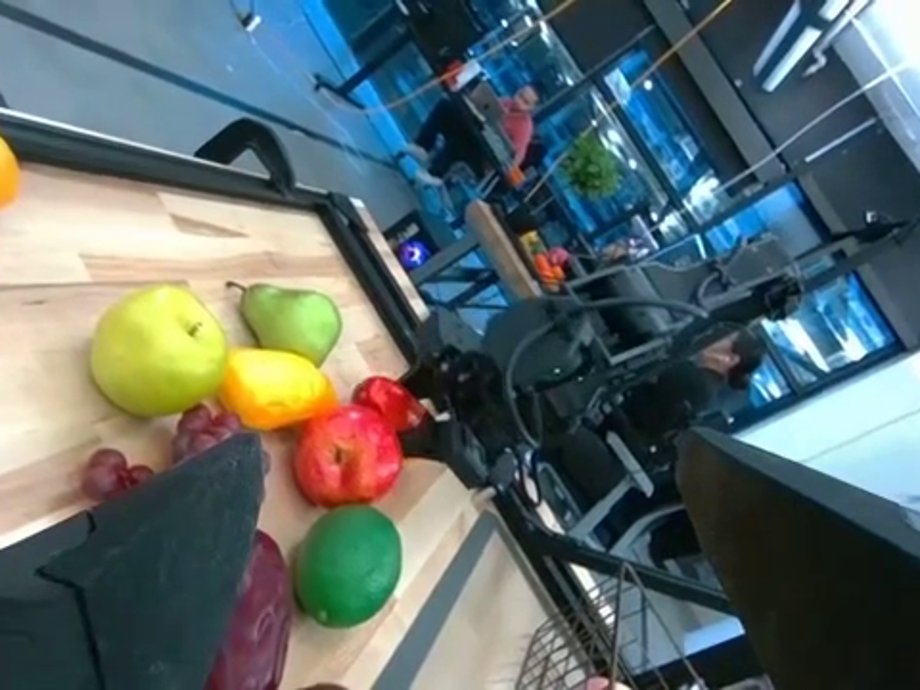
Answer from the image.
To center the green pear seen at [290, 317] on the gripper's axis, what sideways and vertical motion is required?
It's 4.5 inches left and 3.7 inches down.

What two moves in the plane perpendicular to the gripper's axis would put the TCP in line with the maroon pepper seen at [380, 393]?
It's 1.6 inches left and 6.6 inches down.

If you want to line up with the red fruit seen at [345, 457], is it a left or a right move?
The red fruit seen at [345, 457]? left.

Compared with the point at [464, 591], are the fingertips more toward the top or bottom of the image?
The fingertips are nearer the top of the image than the point at [464, 591].

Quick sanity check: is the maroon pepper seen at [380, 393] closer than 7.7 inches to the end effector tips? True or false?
false

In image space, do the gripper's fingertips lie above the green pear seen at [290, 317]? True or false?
False.

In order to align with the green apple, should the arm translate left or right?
Left, judging by the image.

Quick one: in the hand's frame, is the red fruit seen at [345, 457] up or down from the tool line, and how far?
It's 6.8 inches down.

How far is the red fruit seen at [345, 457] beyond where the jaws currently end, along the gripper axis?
About 12.0 inches, forward only.

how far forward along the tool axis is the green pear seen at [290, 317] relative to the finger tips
Around 15.5 inches forward.

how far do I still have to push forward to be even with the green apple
About 9.4 inches.

